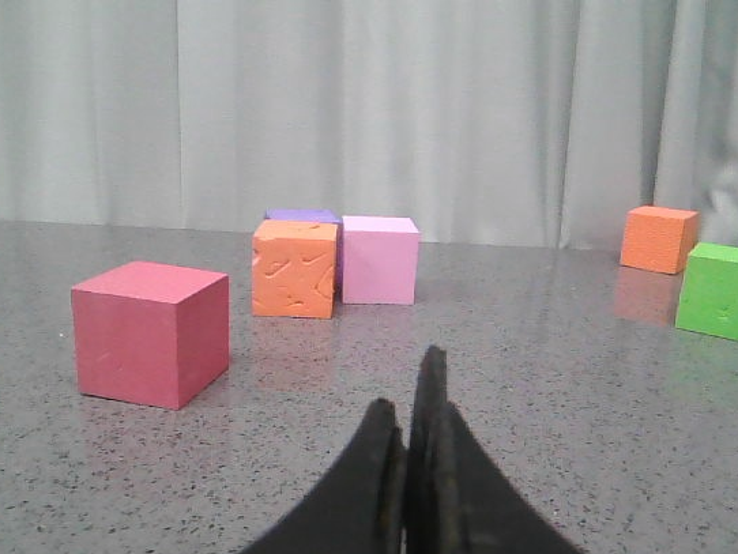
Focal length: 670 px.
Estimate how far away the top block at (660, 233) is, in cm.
72.2
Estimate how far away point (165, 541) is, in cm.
25.8
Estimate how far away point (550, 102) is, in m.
0.766
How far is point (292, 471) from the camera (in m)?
0.308
